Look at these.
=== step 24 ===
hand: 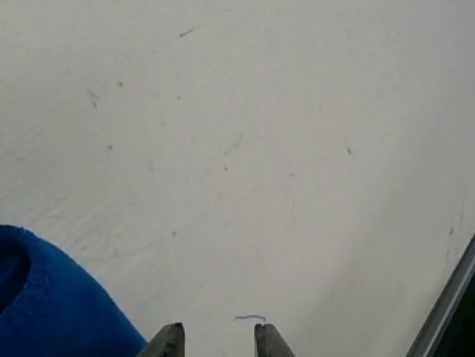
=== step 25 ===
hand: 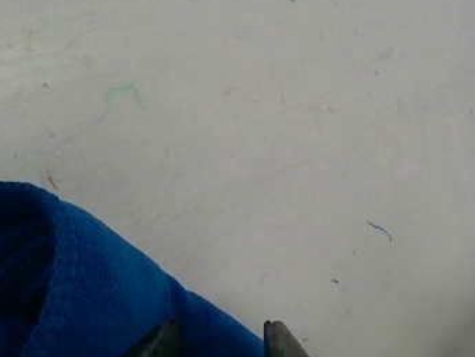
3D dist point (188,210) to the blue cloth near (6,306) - 70 millimetres.
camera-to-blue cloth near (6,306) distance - 131 millimetres.
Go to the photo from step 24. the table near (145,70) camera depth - 244 millimetres.
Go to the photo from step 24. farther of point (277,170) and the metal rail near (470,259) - The metal rail near (470,259).
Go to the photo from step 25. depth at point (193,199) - 187 millimetres.
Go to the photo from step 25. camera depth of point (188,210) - 185 millimetres.
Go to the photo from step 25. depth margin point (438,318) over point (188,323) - 154 millimetres.
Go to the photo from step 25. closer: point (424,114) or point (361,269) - Point (361,269).
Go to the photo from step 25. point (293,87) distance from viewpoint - 230 millimetres.
